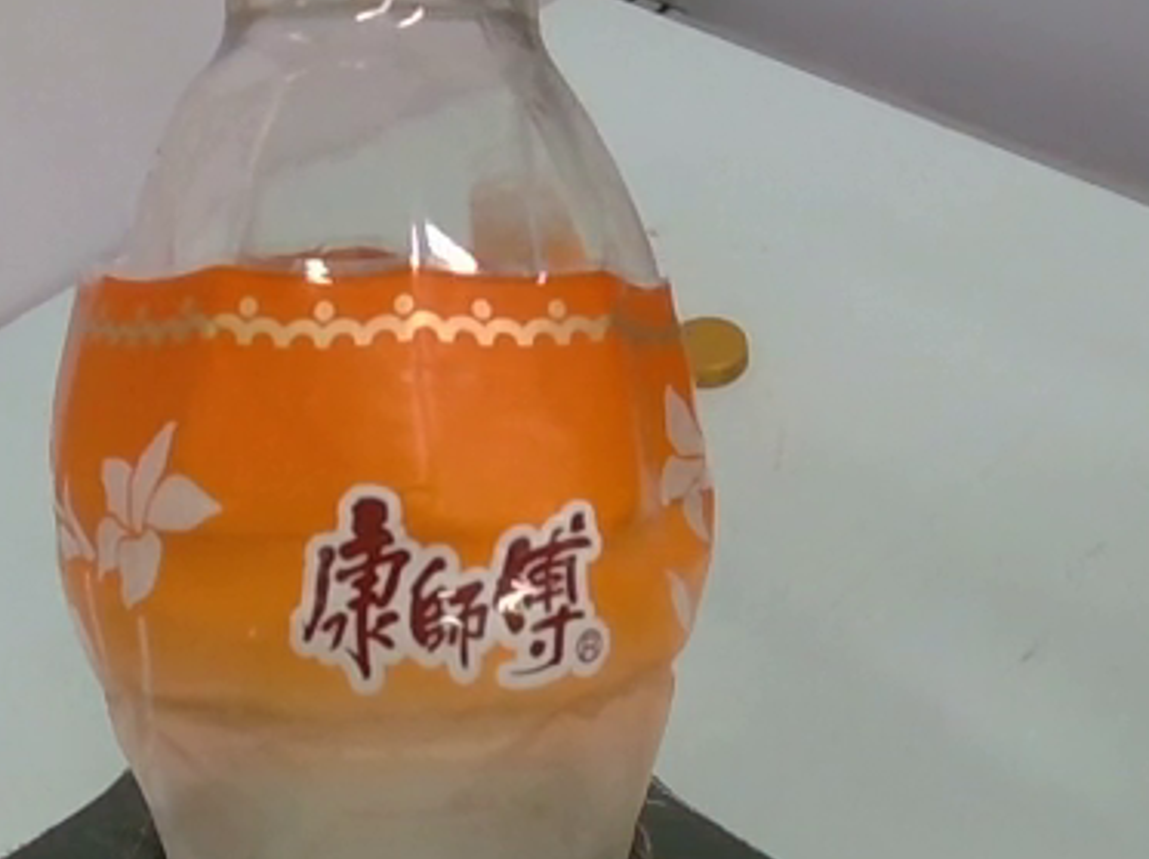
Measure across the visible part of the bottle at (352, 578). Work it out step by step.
Actual size: about 5.1 cm
Edge pixels: (63, 578), (703, 578)
Size in the image = 703 - 63 = 640 px
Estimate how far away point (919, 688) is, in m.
0.47
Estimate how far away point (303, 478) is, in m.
0.08
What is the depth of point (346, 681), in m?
0.09
